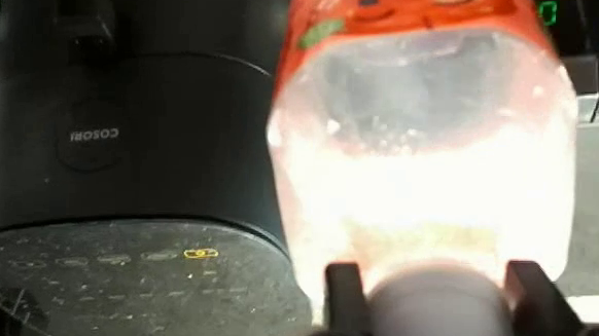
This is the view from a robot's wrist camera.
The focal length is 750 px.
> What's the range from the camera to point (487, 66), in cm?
17.1cm
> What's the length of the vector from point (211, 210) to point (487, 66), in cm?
33.7cm
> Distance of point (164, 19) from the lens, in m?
0.561m
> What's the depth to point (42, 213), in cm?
50.2cm
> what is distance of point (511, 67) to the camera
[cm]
17.0cm
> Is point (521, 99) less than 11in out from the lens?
Yep
